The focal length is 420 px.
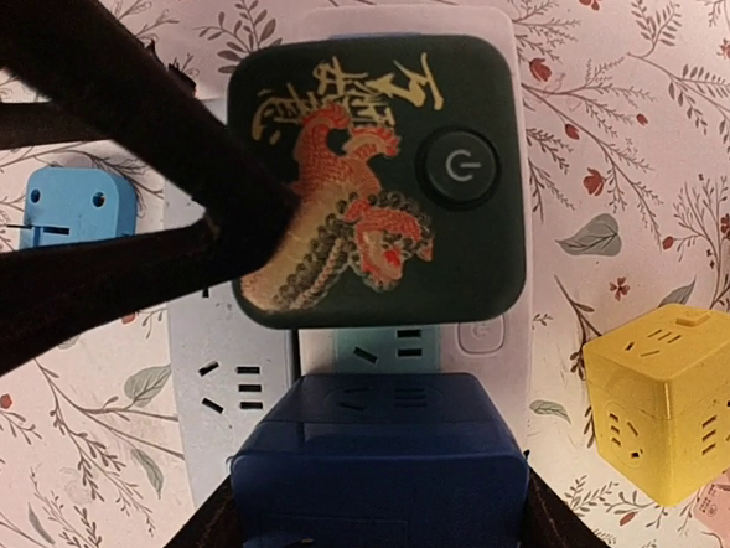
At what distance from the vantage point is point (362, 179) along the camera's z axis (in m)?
0.072

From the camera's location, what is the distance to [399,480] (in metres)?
0.071

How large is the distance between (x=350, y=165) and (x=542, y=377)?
14.1 cm

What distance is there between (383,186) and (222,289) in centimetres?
8.2

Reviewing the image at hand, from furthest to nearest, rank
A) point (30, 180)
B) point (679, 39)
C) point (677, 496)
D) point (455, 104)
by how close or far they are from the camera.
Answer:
point (679, 39), point (30, 180), point (677, 496), point (455, 104)

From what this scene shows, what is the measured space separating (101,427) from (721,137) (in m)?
0.353

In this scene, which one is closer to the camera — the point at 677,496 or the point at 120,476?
the point at 677,496

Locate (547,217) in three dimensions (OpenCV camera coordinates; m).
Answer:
(0.076, -0.024, 0.166)

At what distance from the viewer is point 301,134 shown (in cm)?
7.3

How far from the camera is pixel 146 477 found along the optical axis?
16.5 centimetres

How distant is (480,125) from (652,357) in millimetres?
117

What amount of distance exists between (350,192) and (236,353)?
85 millimetres

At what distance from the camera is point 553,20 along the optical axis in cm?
16.1

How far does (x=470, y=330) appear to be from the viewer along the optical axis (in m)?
0.136

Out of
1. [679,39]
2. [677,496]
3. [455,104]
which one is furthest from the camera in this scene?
[679,39]

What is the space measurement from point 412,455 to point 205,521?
0.042 metres

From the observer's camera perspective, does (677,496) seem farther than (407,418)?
Yes

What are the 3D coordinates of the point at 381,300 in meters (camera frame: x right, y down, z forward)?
(0.003, 0.005, 0.075)

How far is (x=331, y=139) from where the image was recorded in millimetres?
72

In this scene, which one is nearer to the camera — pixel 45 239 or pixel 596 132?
pixel 45 239

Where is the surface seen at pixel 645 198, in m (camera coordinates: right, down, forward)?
(0.132, -0.035, 0.167)

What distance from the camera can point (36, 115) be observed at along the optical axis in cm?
8.8

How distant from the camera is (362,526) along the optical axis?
2.83 inches
